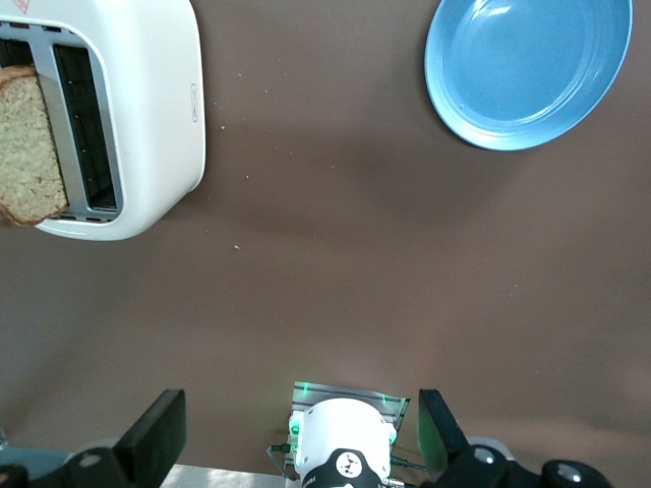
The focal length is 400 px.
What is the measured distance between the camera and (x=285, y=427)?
0.708m

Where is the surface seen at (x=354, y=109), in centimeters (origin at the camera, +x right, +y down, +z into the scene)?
(2.9, -15.8, 44.8)

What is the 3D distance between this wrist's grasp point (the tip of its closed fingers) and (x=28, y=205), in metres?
0.269

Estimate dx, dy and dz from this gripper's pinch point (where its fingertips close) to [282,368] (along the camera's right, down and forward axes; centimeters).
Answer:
(-6.6, 13.3, 47.6)

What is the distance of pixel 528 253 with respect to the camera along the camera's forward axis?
52.7cm

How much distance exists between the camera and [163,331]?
614mm

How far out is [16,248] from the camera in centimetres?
54.9

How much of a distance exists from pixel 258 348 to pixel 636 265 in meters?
0.552

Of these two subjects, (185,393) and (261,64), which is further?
(185,393)

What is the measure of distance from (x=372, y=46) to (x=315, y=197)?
184mm

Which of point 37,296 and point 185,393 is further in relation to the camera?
point 185,393

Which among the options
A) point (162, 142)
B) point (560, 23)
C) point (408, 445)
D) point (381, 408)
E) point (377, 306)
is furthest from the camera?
point (408, 445)

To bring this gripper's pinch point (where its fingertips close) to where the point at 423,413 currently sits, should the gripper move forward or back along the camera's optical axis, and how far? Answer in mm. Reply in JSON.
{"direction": "back", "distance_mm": 23}

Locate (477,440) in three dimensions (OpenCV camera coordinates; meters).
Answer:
(0.267, 0.346, 0.703)

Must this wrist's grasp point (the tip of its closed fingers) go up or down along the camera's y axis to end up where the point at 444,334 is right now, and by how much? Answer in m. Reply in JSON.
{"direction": "down", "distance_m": 0.069}

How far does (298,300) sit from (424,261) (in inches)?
7.40

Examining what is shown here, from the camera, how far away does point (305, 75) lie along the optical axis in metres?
0.433

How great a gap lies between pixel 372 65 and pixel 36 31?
11.73 inches

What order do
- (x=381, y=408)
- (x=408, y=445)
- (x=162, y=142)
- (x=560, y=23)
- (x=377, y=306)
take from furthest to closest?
1. (x=408, y=445)
2. (x=381, y=408)
3. (x=377, y=306)
4. (x=560, y=23)
5. (x=162, y=142)

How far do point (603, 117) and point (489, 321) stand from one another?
302 millimetres

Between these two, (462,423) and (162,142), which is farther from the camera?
(462,423)

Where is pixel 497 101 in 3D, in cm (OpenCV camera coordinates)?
(18.6, -16.2, 43.1)

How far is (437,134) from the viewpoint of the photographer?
0.458 metres

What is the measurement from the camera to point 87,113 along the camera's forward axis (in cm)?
32.9

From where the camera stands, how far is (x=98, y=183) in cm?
35.3

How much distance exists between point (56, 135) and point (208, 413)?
1.788 ft

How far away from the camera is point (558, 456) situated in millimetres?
717
